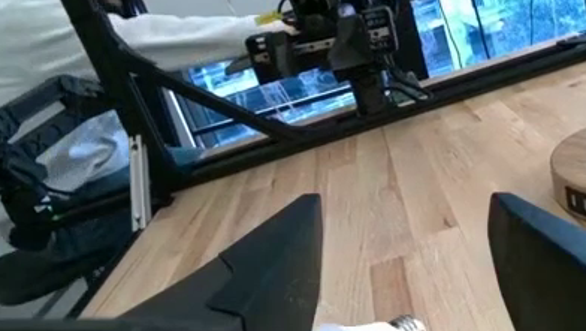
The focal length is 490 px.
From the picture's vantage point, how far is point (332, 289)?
41.8cm

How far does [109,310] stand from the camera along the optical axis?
0.54m

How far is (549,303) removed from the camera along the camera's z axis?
0.07 m

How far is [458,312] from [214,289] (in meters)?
0.31

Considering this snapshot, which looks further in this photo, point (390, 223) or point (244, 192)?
point (244, 192)

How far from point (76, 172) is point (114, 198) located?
0.15 meters

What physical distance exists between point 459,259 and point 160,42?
1.965 ft

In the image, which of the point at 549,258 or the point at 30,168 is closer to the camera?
the point at 549,258

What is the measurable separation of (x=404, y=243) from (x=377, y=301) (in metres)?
0.08

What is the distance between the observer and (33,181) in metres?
0.88

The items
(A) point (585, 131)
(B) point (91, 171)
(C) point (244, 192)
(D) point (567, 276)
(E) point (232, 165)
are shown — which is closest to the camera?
(D) point (567, 276)

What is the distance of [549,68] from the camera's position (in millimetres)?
694

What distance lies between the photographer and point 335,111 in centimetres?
85.5

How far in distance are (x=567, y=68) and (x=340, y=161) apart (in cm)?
37.9

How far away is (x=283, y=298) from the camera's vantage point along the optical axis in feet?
0.25

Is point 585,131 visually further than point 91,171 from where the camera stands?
No

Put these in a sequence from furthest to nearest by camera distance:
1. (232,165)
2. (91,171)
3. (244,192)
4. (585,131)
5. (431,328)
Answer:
1. (91,171)
2. (232,165)
3. (244,192)
4. (585,131)
5. (431,328)

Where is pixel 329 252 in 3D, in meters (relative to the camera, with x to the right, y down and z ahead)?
(0.037, 0.083, 0.475)

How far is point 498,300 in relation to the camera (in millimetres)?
330

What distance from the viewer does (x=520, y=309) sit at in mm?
86

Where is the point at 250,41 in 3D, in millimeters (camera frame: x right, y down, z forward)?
(-52, -157, 614)

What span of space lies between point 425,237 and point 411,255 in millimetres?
26

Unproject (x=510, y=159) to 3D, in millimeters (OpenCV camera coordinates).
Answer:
(236, -6, 499)
